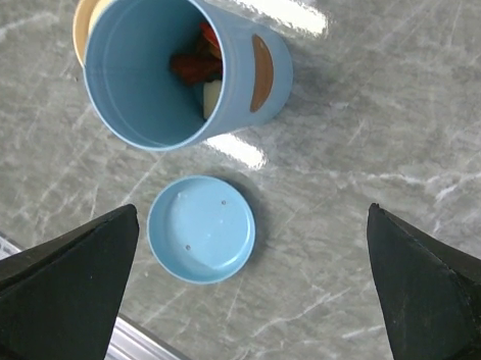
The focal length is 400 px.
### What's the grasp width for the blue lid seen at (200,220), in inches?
4.4 in.

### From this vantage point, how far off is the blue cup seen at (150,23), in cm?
30.3 cm.

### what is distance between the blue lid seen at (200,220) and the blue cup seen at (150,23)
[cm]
21.1 cm.

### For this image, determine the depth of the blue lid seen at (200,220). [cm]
43.2 cm.

